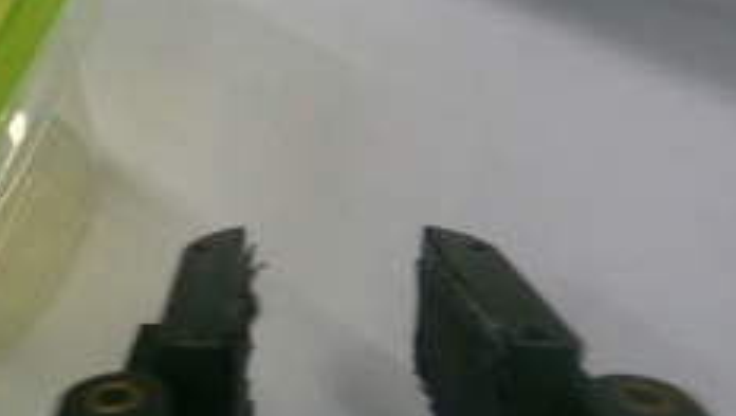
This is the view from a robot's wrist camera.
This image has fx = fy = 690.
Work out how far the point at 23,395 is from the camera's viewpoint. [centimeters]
It's roughly 13 cm from the lens.
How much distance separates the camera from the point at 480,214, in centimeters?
The depth is 15 cm.
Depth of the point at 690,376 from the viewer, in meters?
Approximately 0.13 m.
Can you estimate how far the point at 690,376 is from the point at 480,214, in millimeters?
Roughly 49 mm.
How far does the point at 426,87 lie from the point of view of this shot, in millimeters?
Maybe 167 mm.
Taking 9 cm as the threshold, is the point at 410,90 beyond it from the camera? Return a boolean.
true
